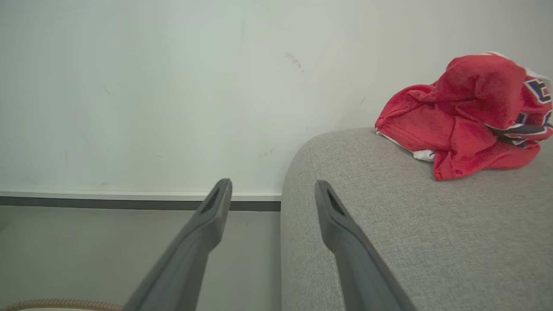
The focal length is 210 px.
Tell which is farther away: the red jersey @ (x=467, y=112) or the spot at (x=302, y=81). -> The spot at (x=302, y=81) is farther.
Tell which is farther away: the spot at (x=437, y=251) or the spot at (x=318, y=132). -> The spot at (x=318, y=132) is farther.
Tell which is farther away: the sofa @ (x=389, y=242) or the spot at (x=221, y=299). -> The spot at (x=221, y=299) is farther.
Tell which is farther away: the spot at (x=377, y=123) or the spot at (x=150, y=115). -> The spot at (x=150, y=115) is farther.
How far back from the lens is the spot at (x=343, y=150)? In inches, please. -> Estimated at 11.8 in.
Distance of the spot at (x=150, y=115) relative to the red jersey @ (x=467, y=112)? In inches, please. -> Looks like 22.4 in.
